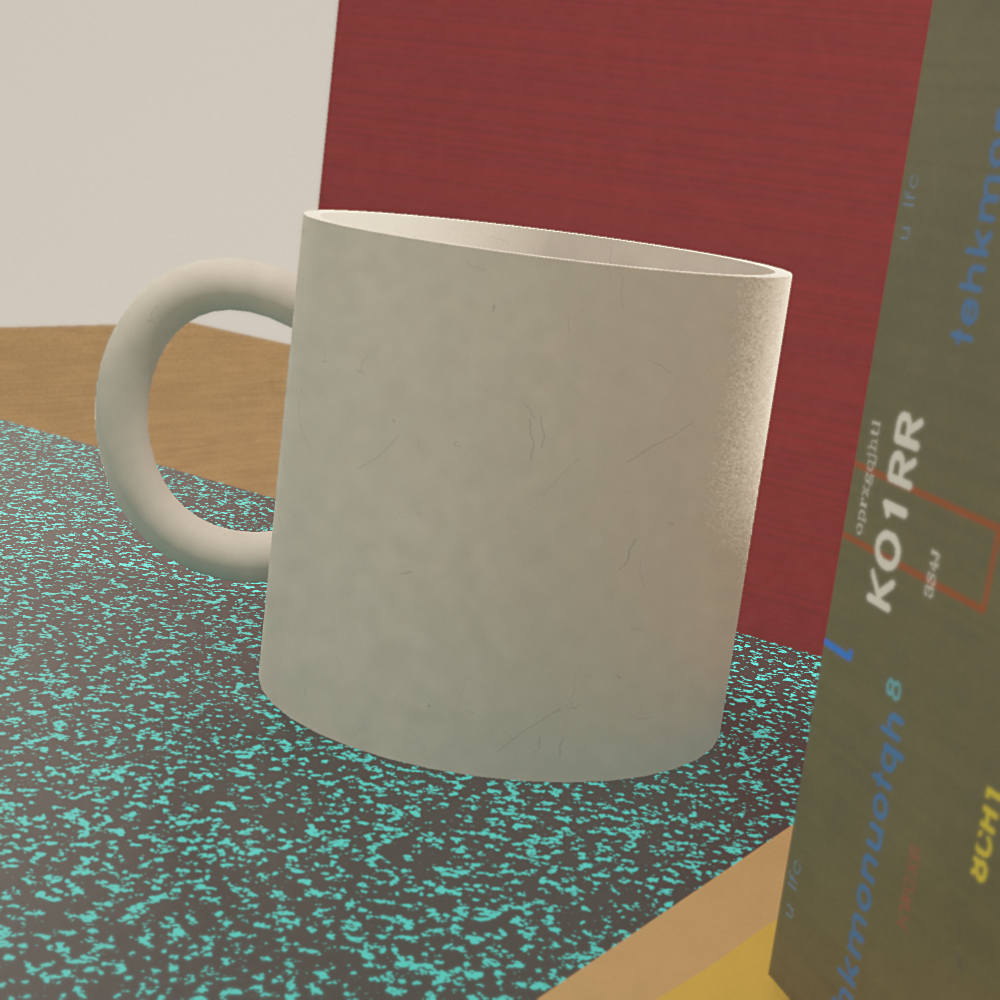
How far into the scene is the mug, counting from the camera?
11.0 in

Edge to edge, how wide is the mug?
4.9 in

